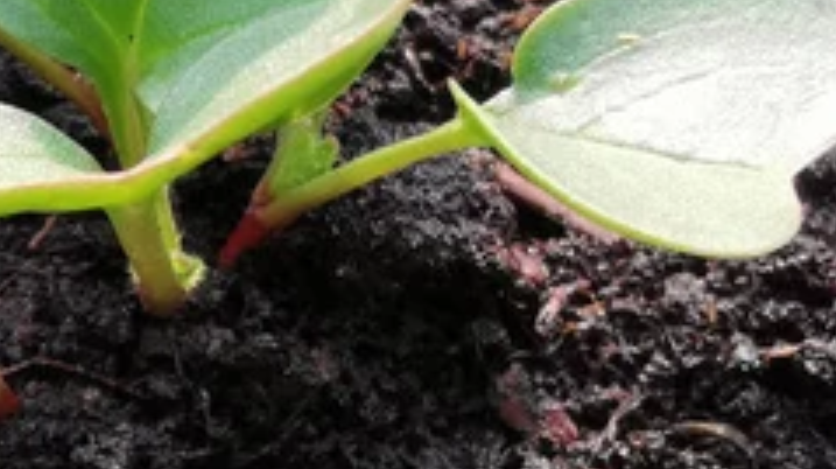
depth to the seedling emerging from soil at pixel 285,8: 12.1 cm
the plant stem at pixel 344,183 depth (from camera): 13.8 cm
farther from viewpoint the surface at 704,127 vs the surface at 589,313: the surface at 589,313
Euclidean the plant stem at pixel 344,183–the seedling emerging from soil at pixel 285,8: 1.9 cm
